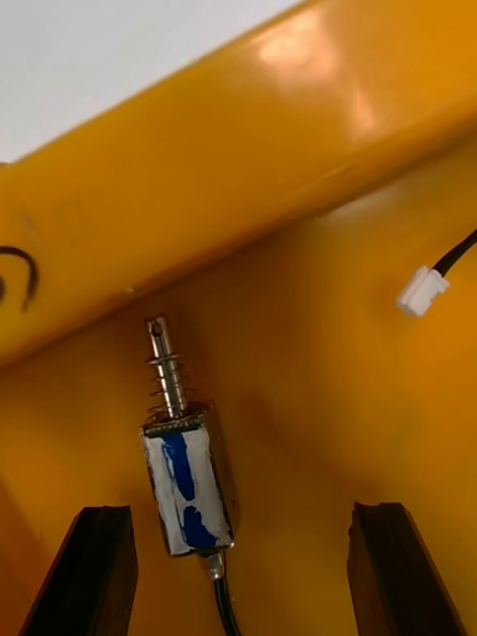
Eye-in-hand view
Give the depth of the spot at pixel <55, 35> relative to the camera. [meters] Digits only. 0.104
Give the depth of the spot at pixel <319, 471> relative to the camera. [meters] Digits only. 0.122
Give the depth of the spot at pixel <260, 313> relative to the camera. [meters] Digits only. 0.115
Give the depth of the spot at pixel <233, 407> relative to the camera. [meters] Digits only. 0.120
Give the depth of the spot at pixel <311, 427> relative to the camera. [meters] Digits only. 0.119
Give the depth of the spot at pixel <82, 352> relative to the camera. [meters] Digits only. 0.121
